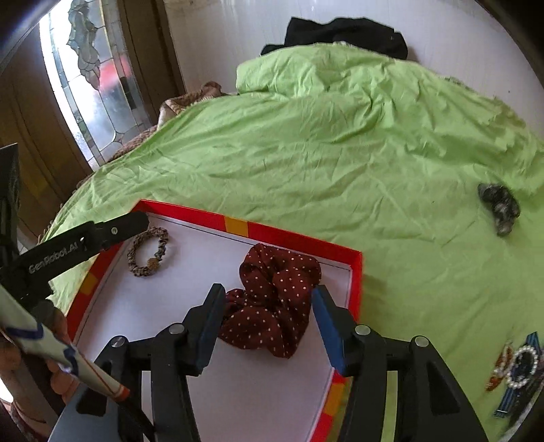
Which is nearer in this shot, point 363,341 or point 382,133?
point 363,341

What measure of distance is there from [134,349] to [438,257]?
0.280 metres

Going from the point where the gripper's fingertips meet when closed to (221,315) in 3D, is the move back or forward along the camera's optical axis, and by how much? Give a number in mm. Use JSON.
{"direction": "back", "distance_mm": 28}

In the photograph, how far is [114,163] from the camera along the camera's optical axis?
14.05 inches

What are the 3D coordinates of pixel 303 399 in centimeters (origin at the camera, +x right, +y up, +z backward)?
(2.7, -12.8, -12.3)

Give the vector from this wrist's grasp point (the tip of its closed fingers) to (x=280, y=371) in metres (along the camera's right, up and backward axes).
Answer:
(0.008, -0.072, -0.010)

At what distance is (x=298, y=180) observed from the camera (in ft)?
0.904

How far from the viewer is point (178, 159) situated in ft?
1.122

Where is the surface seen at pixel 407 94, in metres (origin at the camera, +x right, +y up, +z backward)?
(0.262, 0.263, -0.260)

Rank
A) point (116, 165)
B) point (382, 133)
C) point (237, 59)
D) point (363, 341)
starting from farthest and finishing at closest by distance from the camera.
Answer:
1. point (237, 59)
2. point (116, 165)
3. point (382, 133)
4. point (363, 341)

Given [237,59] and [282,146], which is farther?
[237,59]

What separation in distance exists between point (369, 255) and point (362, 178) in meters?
0.129

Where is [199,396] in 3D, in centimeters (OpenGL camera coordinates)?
(-5.6, -13.2, -12.4)

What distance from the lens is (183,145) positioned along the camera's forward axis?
368 mm

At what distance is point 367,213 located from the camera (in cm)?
23.3

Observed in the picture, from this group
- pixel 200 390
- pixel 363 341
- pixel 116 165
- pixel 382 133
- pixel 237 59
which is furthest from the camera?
pixel 237 59

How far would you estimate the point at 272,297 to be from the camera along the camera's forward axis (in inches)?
6.06

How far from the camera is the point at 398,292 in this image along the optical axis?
0.558ft

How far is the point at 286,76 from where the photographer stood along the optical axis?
0.384 metres

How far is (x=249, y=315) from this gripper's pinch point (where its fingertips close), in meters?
0.029

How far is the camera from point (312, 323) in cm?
16.2

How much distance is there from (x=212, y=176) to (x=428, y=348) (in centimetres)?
29.7

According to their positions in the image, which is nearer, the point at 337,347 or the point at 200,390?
the point at 337,347

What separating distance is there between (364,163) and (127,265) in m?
0.364

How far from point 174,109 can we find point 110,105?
0.461 meters

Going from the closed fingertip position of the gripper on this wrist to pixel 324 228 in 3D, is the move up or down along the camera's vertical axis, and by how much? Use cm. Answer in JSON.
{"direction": "up", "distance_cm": 4.3}

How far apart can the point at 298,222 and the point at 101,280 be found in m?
0.247
